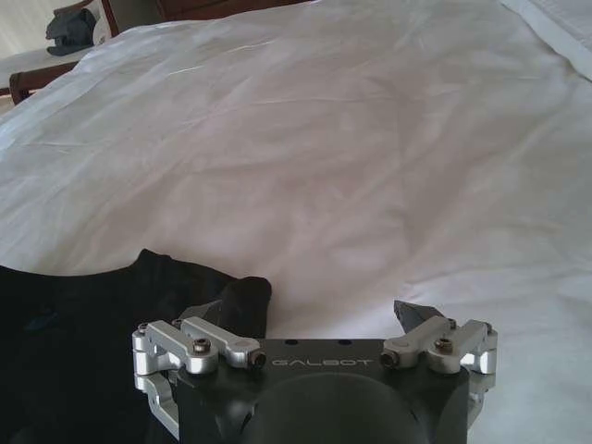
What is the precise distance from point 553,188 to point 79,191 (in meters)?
0.508

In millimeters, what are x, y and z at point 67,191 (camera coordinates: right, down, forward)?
(-287, -42, 462)

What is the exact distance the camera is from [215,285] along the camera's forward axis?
0.961ft

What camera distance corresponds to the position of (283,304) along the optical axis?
272 mm

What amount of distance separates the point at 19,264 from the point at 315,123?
363mm

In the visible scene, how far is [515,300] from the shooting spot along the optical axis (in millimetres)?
223

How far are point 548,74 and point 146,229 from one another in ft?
1.663

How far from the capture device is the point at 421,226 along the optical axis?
11.71 inches

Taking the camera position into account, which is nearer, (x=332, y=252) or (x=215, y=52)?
(x=332, y=252)

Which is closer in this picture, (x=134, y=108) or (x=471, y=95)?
(x=471, y=95)

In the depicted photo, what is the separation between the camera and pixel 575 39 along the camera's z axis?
1.369 feet

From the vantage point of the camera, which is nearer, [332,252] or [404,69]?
[332,252]

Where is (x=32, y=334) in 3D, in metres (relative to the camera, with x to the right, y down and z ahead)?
(-0.217, 0.092, 0.302)

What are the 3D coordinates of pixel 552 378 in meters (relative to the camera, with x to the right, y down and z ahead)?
(0.139, 0.082, 0.191)

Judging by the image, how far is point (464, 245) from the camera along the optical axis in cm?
26.7

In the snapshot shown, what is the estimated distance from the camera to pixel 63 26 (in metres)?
2.699

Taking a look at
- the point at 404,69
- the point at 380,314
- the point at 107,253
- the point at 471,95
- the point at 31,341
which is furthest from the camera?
the point at 404,69

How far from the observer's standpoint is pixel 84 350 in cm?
28.0

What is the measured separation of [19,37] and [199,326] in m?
4.463

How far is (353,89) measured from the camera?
50.2 cm

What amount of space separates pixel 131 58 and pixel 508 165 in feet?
3.138

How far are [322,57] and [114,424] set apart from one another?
0.590 metres

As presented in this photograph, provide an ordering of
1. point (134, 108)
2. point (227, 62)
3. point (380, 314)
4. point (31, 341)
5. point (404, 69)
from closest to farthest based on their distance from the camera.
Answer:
point (380, 314) < point (31, 341) < point (404, 69) < point (134, 108) < point (227, 62)
